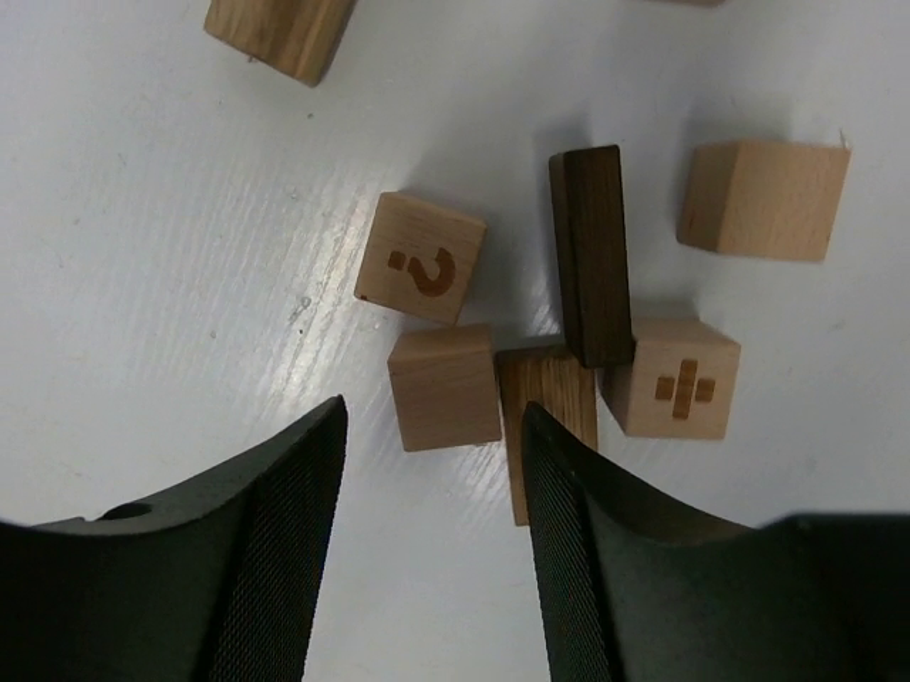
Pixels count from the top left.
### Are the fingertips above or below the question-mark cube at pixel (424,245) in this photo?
below

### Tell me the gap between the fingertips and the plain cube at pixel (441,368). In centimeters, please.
1.4 cm

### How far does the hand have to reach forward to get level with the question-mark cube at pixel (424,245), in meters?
0.034 m

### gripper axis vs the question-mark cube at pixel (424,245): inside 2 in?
yes

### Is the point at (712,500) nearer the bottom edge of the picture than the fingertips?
yes

